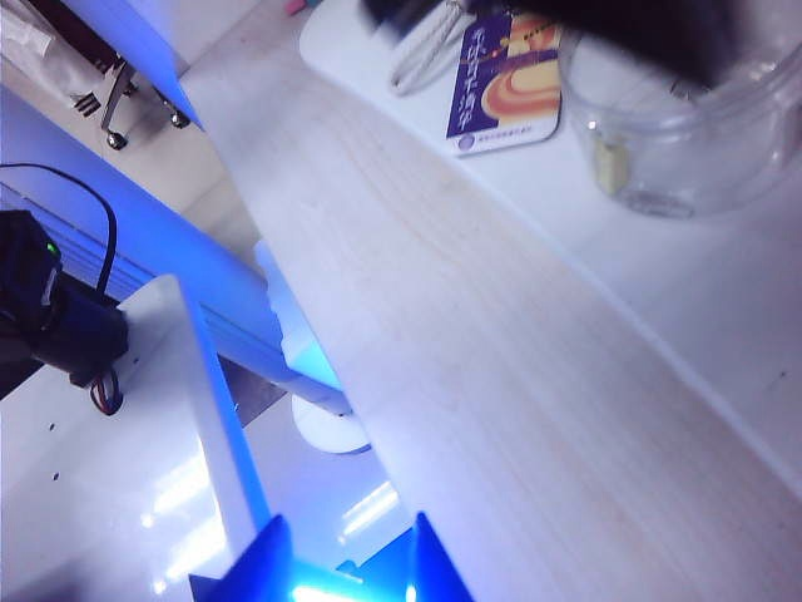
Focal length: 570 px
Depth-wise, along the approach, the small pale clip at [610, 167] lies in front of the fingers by 0.223 m.
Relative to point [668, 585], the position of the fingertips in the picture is higher.
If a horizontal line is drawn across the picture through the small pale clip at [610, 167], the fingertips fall below it.
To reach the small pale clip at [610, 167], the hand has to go right.
